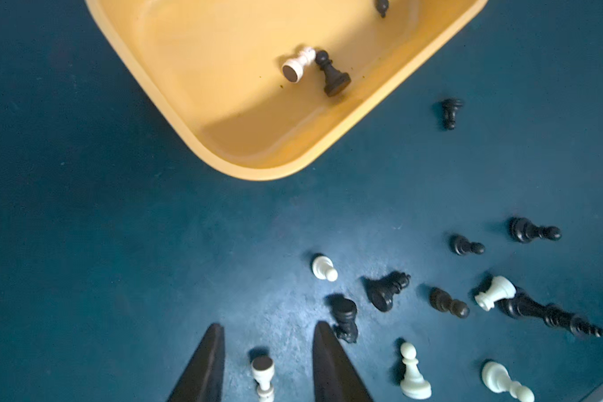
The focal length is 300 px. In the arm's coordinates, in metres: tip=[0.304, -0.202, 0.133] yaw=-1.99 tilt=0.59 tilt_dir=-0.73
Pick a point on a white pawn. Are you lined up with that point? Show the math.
White pawn: at (498, 381)
Where the gripper would land: (233, 269)
Error right in the image ≈ 0.214 m
Error up in the image ≈ -0.092 m
Image right, in the arm's axes = (cos(yaw), sin(yaw)) = (cos(-1.99), sin(-1.99)) = (-0.407, -0.913)
Image up, in the arm's axes = (-sin(yaw), cos(yaw)) = (0.913, -0.407)
Move = error right × image right + error up × image up = 0.214 × (-0.407, -0.913) + (-0.092) × (0.913, -0.407) = (-0.171, -0.158) m
New position = tip + move = (0.304, -0.202) + (-0.171, -0.158) = (0.133, -0.360) m
Distance to move = √((-0.171)² + (-0.158)²) = 0.233 m
Lined up (within 0.02 m)? 0.233 ≥ 0.02, so no
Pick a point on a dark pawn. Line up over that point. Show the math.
Dark pawn: at (524, 231)
Where the gripper would land: (233, 269)
Error right in the image ≈ 0.248 m
Error up in the image ≈ 0.020 m
Image right, in the arm's axes = (cos(yaw), sin(yaw)) = (cos(-1.99), sin(-1.99)) = (-0.407, -0.913)
Image up, in the arm's axes = (-sin(yaw), cos(yaw)) = (0.913, -0.407)
Move = error right × image right + error up × image up = 0.248 × (-0.407, -0.913) + 0.020 × (0.913, -0.407) = (-0.083, -0.235) m
New position = tip + move = (0.304, -0.202) + (-0.083, -0.235) = (0.221, -0.437) m
Distance to move = √((-0.083)² + (-0.235)²) = 0.249 m
Lined up to begin with (within 0.02 m)? 0.249 ≥ 0.02, so no
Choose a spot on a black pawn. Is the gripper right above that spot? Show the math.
Black pawn: at (394, 283)
Where the gripper would land: (233, 269)
Error right in the image ≈ 0.122 m
Error up in the image ≈ -0.014 m
Image right, in the arm's axes = (cos(yaw), sin(yaw)) = (cos(-1.99), sin(-1.99)) = (-0.407, -0.913)
Image up, in the arm's axes = (-sin(yaw), cos(yaw)) = (0.913, -0.407)
Move = error right × image right + error up × image up = 0.122 × (-0.407, -0.913) + (-0.014) × (0.913, -0.407) = (-0.062, -0.106) m
New position = tip + move = (0.304, -0.202) + (-0.062, -0.106) = (0.242, -0.308) m
Distance to move = √((-0.062)² + (-0.106)²) = 0.123 m
Lined up (within 0.02 m)? 0.123 ≥ 0.02, so no
